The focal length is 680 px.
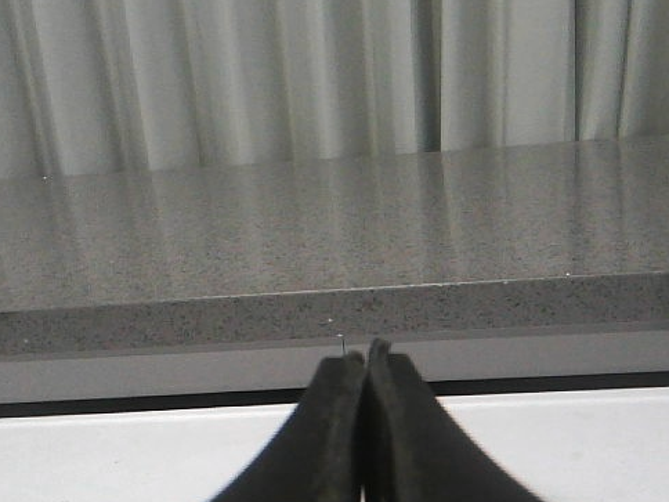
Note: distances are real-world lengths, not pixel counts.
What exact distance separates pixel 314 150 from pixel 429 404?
1125 millimetres

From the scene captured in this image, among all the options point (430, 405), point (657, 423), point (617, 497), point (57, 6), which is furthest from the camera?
point (57, 6)

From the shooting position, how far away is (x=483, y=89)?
3.790ft

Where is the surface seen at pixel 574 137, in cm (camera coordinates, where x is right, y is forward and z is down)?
(40.9, 114.0, -19.3)

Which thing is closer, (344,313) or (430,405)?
(430,405)

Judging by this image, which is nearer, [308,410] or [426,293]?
[308,410]

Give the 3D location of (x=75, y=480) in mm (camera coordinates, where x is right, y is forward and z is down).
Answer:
(-180, 487, 160)

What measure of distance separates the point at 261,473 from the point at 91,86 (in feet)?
3.93

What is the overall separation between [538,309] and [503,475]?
451 mm

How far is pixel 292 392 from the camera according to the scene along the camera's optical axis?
563mm

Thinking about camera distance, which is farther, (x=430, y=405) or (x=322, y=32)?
(x=322, y=32)

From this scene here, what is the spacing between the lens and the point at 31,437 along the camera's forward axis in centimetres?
55.2

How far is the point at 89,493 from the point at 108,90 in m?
0.87

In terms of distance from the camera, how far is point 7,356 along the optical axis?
1.862ft

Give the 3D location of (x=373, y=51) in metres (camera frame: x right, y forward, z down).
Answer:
(0.067, 1.152, -0.340)

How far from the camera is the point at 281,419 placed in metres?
0.54

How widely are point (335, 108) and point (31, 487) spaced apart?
816mm

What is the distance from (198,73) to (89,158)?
9.44 inches

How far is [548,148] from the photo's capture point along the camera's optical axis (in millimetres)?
1049

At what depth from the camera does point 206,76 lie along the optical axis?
1.17 m

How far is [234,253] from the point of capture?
0.65 metres

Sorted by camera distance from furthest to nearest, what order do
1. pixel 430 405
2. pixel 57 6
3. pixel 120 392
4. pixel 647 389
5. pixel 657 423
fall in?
1. pixel 57 6
2. pixel 120 392
3. pixel 647 389
4. pixel 657 423
5. pixel 430 405

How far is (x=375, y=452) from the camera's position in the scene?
10.5 cm
